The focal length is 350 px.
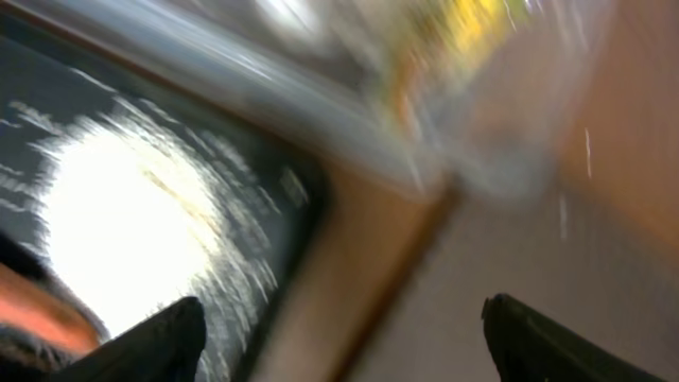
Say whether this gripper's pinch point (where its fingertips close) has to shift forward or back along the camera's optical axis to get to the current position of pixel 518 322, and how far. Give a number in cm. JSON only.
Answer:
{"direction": "back", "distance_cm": 1.9}

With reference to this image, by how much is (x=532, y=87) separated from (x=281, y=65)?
0.201m

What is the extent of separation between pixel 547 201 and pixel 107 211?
0.326 metres

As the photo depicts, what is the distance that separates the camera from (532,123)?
0.920 ft

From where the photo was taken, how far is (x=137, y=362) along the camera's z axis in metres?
0.070

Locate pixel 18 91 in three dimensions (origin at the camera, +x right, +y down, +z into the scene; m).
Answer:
(-0.181, -0.056, 0.191)

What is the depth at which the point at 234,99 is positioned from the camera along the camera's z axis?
21.9 centimetres

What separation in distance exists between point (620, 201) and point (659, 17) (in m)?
0.167

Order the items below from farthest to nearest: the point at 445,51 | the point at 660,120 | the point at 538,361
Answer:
the point at 660,120 → the point at 445,51 → the point at 538,361

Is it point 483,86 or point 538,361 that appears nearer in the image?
point 538,361

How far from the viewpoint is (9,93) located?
190 mm

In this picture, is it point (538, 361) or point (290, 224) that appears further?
point (290, 224)

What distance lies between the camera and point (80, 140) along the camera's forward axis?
0.200 m

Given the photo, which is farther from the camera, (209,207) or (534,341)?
(209,207)

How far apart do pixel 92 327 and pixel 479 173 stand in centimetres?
28.3

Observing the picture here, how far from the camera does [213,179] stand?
0.219m

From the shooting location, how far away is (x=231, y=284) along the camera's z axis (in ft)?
0.743

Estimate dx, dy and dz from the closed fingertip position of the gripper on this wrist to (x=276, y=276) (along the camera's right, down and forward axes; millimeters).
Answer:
(-44, 24, 139)

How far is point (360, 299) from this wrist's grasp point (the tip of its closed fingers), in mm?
165

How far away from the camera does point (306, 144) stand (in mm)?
233

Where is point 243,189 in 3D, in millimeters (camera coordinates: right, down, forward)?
(-64, -1, 224)

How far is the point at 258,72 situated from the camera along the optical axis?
22.1 centimetres

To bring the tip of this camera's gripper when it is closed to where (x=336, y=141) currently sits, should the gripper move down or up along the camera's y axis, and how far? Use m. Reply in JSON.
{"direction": "up", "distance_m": 0.068}

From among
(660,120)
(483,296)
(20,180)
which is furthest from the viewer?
(660,120)

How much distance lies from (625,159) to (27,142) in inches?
17.78

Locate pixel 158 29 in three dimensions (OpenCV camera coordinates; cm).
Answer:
(-11.0, -9.8, 20.5)

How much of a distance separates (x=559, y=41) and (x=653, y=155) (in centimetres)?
14.6
